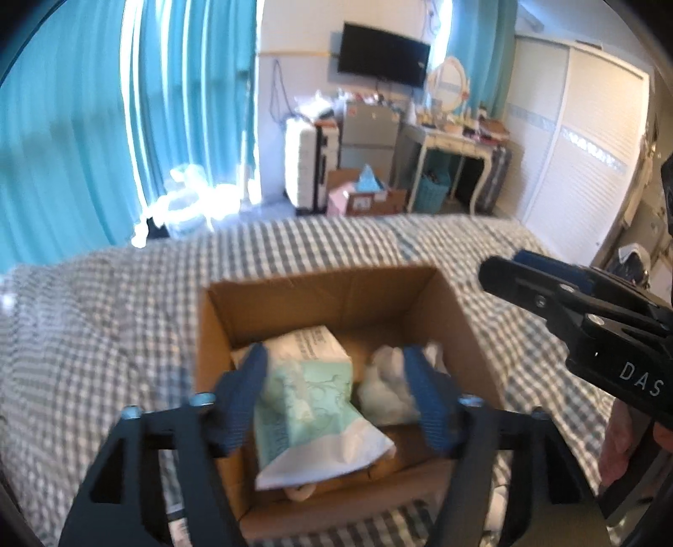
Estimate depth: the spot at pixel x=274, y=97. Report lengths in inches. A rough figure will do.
57 in
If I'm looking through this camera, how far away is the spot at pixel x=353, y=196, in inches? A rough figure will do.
55 in
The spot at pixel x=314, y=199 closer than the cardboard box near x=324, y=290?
No
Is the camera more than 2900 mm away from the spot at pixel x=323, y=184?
No
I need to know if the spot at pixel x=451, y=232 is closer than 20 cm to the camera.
No
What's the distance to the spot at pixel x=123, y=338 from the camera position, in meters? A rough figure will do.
0.26 m
